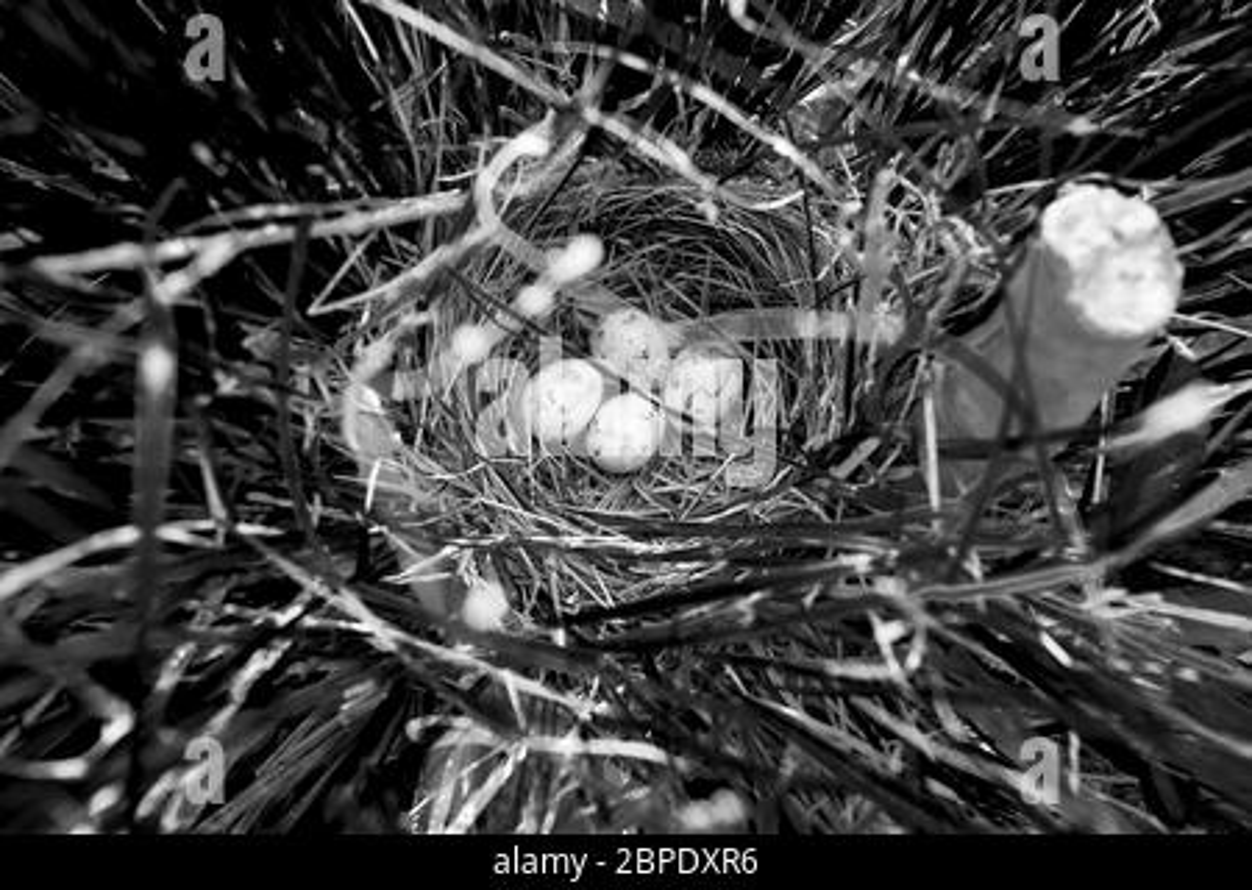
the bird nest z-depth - 334mm
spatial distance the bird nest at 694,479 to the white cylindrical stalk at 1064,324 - 114mm
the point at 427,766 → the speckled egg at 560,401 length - 76mm
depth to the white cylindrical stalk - 235mm
